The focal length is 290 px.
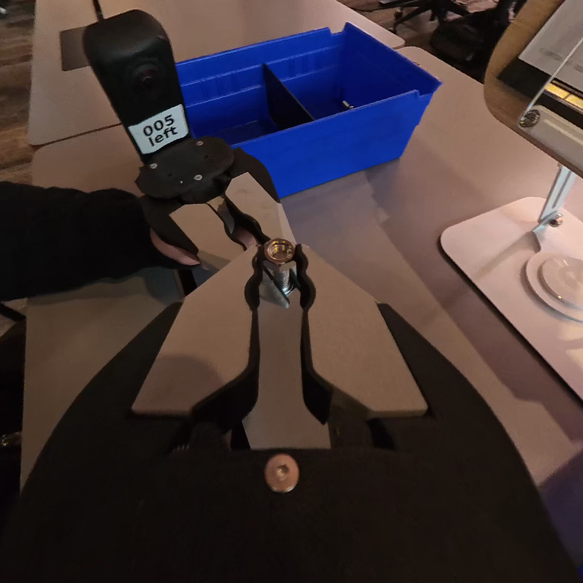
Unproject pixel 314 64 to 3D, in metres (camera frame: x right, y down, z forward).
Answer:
(0.036, -0.361, 0.436)

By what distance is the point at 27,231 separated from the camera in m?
0.271

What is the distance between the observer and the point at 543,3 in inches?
7.94

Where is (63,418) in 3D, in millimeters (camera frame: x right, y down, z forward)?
(-49, 27, 62)

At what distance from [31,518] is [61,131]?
0.635 meters

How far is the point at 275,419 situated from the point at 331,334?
7.77 inches

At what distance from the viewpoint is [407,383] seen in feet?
0.236

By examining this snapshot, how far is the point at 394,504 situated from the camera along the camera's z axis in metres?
0.049

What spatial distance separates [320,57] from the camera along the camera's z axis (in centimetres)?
43.1

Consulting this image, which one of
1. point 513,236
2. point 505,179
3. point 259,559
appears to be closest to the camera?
point 259,559

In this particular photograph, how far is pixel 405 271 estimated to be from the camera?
0.323 metres

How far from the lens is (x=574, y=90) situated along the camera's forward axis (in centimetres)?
19.4

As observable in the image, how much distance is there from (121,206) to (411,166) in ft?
1.238

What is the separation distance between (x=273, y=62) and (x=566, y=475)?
562 mm

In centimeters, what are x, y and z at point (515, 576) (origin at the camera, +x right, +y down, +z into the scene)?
(3.0, 3.9, 4.3)

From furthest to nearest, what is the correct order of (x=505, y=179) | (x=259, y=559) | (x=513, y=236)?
1. (x=505, y=179)
2. (x=513, y=236)
3. (x=259, y=559)

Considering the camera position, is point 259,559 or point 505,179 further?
point 505,179

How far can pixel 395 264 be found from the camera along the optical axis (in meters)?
0.328

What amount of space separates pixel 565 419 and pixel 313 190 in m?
0.339

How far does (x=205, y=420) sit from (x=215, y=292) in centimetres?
4.4

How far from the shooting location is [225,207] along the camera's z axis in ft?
0.725

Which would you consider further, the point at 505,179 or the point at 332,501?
the point at 505,179
